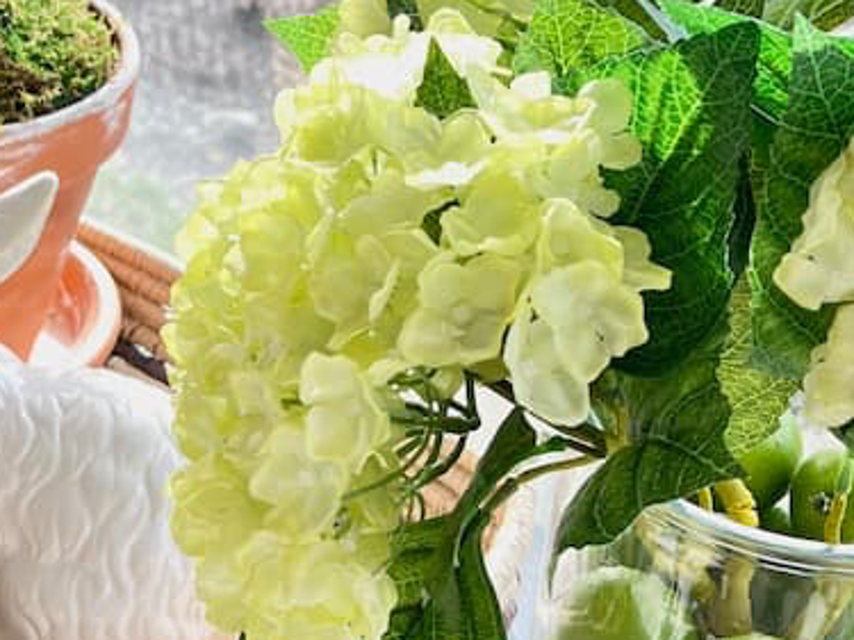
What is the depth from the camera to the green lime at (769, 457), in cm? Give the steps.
Edges: (791, 413), (761, 512)
Real size across the view ≈ 3.5 cm
Size in pixels = √((791 - 761)² + (512 - 413)²) = 103 px
Focal length ≈ 1800 px
Depth = focal length · real size / size in pixels = 1800 · 3.5 / 103 = 61.2 cm
